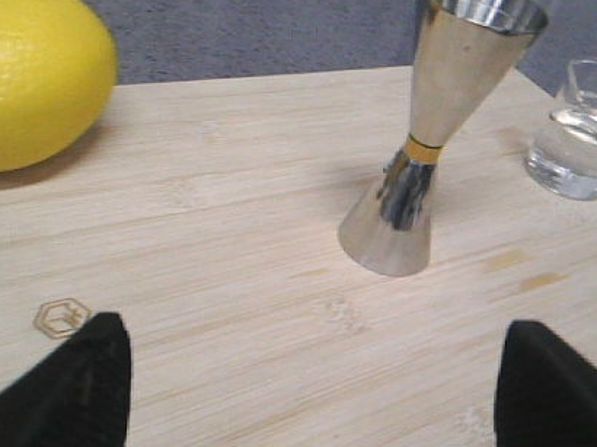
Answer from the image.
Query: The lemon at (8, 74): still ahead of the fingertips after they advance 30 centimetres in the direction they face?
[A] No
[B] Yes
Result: [A] No
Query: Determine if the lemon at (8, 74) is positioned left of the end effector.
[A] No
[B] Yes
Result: [B] Yes
